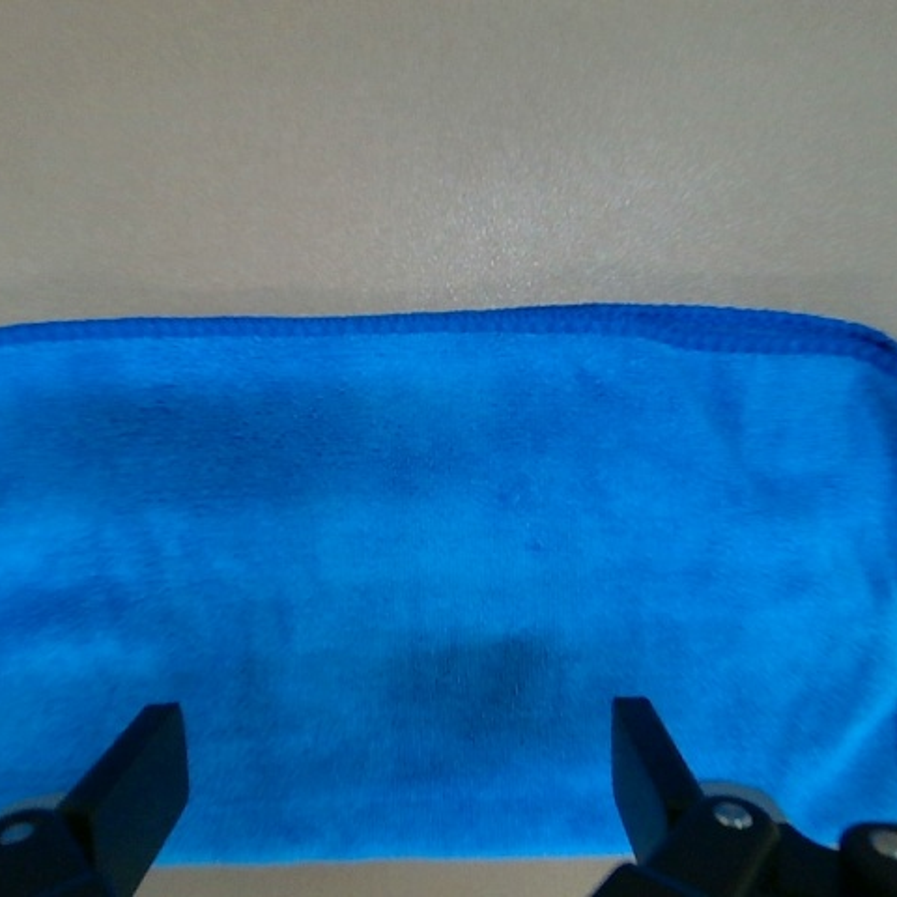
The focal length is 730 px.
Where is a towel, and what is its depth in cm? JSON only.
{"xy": [389, 582], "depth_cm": 18.5}
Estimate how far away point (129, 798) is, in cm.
12.3
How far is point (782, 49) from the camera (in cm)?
17.5
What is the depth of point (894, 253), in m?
0.183
